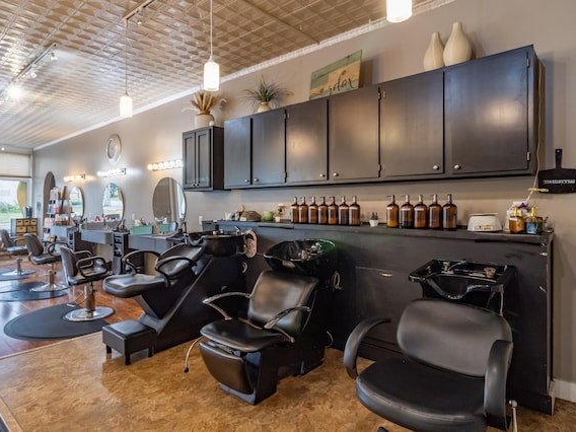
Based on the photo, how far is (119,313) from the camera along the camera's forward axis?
4.46 m

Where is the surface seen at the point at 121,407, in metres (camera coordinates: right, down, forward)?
(-1.11, 1.28, 2.39)

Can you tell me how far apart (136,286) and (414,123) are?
273 centimetres

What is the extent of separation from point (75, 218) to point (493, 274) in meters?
8.81

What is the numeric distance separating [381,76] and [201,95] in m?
2.57

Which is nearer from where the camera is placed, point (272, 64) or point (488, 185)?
point (488, 185)

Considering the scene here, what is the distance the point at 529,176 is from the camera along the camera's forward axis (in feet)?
8.28

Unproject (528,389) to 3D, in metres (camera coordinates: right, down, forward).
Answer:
(1.58, 1.14, 2.29)

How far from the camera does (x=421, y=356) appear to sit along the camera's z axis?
1.99 meters

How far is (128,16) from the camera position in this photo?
3343mm

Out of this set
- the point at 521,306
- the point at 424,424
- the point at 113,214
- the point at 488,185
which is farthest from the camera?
the point at 113,214

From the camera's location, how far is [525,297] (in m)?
2.26

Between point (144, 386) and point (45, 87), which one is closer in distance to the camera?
point (144, 386)

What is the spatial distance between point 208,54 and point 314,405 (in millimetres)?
3807

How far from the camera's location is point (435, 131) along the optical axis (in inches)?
106

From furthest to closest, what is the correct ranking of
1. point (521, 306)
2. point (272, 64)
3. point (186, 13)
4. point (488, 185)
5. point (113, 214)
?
point (113, 214) → point (272, 64) → point (186, 13) → point (488, 185) → point (521, 306)

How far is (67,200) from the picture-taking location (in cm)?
888

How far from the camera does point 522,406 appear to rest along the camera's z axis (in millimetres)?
2320

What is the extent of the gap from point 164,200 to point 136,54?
2.38 meters

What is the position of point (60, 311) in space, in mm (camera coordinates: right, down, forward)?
(-2851, 1201, 4505)

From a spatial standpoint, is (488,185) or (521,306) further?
(488,185)

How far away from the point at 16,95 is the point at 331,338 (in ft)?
20.3

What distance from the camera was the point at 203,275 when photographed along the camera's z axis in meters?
3.57
